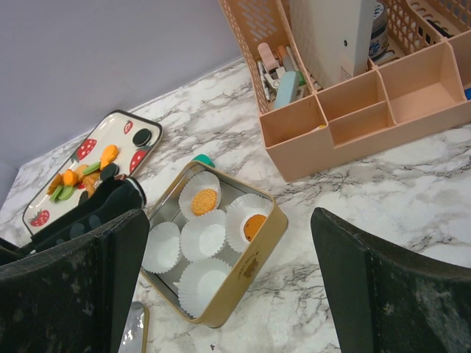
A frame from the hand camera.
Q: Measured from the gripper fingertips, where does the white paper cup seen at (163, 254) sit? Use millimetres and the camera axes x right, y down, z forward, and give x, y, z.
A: (-114, 101, 310)
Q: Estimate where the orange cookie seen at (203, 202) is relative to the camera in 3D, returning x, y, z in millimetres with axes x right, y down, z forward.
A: (-55, 38, 462)
